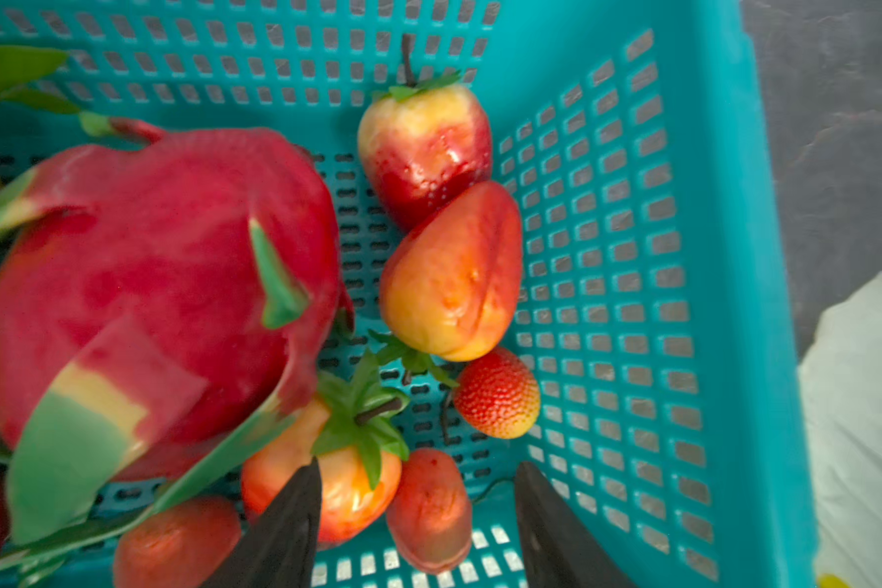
**Question:** With only the camera's flash as light, would the dragon fruit located at (167, 278) receive less flash light than the speckled red fruit located at (499, 392)?
A: no
B: yes
**Answer:** A

**Question:** Which direction, left or right, would the dragon fruit located at (167, 278) travel in this view if relocated farther from the gripper on the same side?
A: left
B: right
**Answer:** A

**Question:** After rotating the image 180 degrees, is the dragon fruit located at (167, 278) on the left or right of the speckled red fruit located at (499, 392)?
A: right
B: left
**Answer:** A

**Question:** A helper must lay a rope straight from the camera to one object. Which requires the longest rope, the dragon fruit located at (167, 278) or the speckled red fruit located at (499, 392)?
A: the dragon fruit
B: the speckled red fruit
**Answer:** B

**Question:** Would a line sliding down from the top of the photo reach the dragon fruit located at (167, 278) before the speckled red fruit located at (499, 392)?
A: no
B: yes
**Answer:** B

